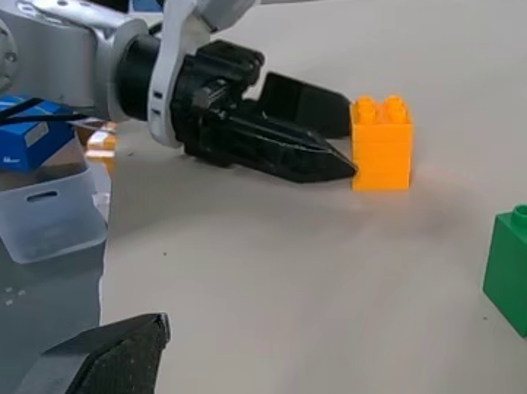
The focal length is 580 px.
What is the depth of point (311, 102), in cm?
36.2
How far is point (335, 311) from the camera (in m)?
0.238
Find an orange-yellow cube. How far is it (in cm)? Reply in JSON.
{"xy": [383, 127], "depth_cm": 29.1}
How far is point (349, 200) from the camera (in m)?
0.311
